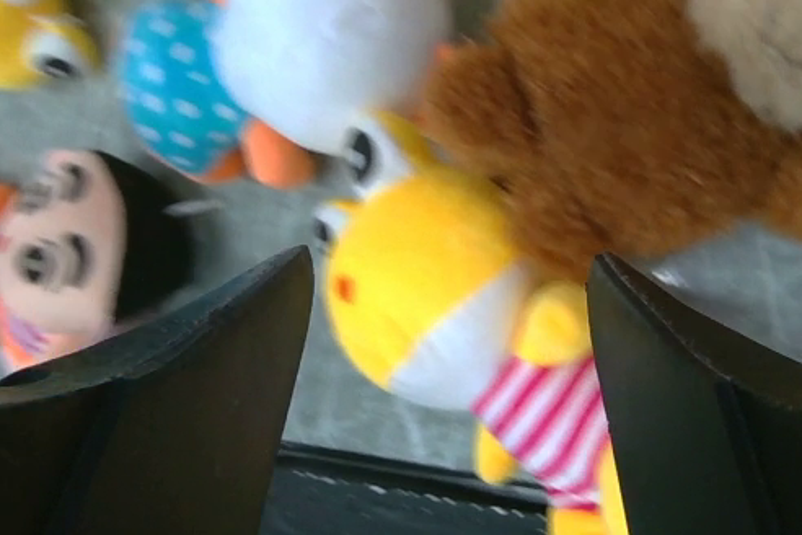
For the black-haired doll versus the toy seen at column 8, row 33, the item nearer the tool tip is the black-haired doll.
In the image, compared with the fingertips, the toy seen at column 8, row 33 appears higher.
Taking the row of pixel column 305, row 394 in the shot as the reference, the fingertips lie above it.
